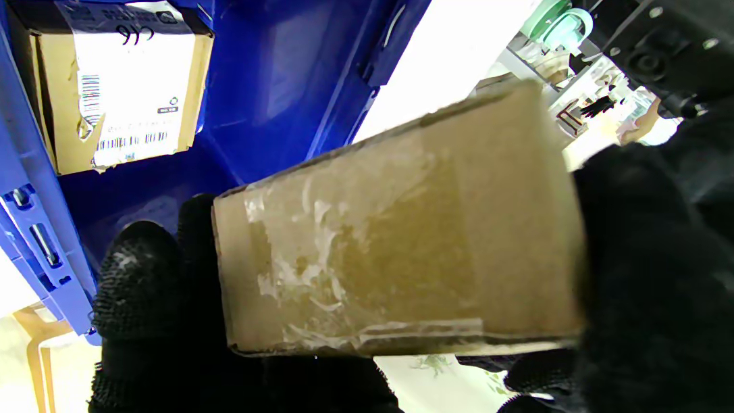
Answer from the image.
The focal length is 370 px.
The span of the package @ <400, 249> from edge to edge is 2 in.
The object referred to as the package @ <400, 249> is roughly 3 in long.
